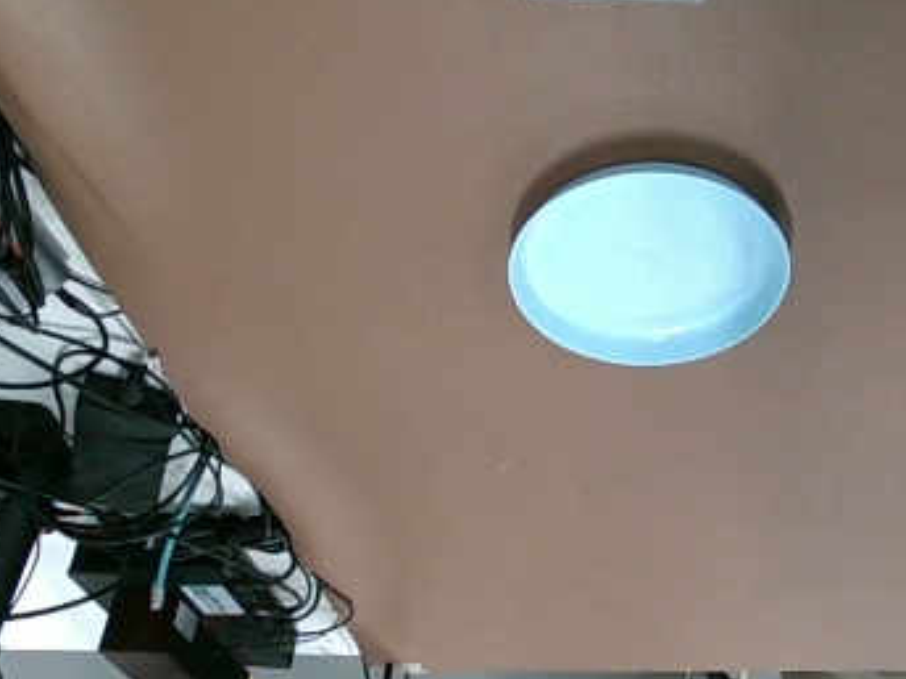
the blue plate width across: 18.6 centimetres
